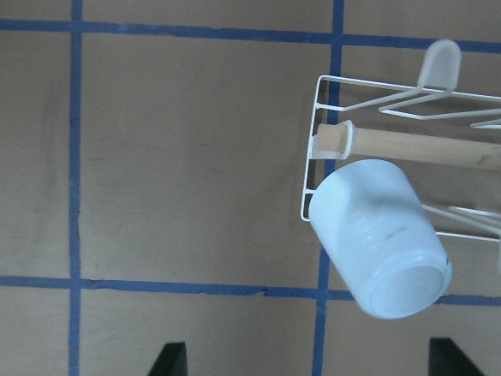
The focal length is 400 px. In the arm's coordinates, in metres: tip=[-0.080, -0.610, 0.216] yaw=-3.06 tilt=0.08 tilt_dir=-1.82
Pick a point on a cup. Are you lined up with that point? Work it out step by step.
Cup: pixel (370, 222)
Spot straight below the gripper: (284, 259)
Offset right in the picture ~ 0.046 m
Offset up in the picture ~ 0.044 m
Picture right, in the arm's axes = (cos(yaw), sin(yaw)) = (cos(-3.06), sin(-3.06)) = (-0.997, -0.082)
Picture up, in the arm's axes = (-sin(yaw), cos(yaw)) = (0.082, -0.997)
Move = offset right * picture right + offset up * picture up = 0.046 * (-0.997, -0.082) + 0.044 * (0.082, -0.997) = (-0.042, -0.048) m
Target = tip + move = (-0.080, -0.610) + (-0.042, -0.048) = (-0.122, -0.658) m
Distance to move = sqrt((-0.042)**2 + (-0.048)**2) = 0.064 m
Lined up (within 0.02 m)? 0.064 >= 0.02, so no
